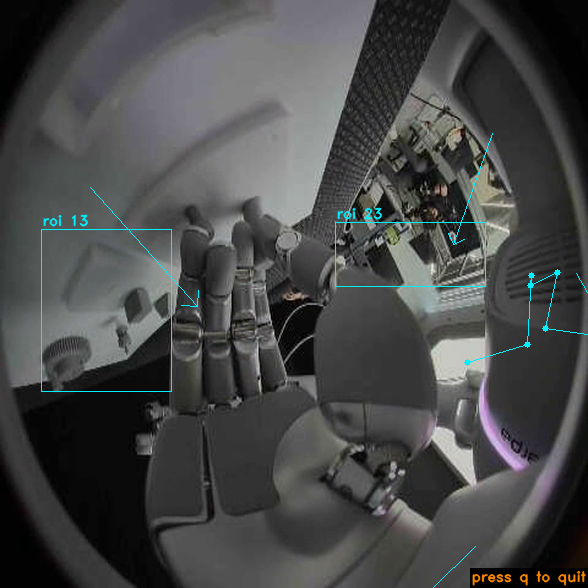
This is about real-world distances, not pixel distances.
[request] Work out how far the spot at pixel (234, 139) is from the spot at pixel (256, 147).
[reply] 1.7 centimetres
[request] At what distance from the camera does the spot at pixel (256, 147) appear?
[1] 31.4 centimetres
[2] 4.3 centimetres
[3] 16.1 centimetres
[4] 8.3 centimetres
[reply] [4]
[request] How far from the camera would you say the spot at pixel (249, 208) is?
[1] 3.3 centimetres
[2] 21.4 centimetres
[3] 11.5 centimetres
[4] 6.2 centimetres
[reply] [3]
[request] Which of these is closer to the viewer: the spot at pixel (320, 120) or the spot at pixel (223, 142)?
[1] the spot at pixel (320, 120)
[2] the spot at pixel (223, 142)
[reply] [2]
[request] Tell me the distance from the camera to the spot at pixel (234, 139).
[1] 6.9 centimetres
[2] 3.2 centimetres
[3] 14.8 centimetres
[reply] [1]
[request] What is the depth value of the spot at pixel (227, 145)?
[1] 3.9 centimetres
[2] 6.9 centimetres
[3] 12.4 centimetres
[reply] [2]
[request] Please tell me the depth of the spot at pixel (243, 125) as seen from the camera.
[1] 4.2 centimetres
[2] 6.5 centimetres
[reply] [2]
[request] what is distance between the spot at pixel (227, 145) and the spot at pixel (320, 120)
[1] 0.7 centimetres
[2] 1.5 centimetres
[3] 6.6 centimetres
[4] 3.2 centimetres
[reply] [3]
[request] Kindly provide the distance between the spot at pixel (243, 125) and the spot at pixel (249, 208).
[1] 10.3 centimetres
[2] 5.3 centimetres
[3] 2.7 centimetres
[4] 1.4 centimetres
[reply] [2]
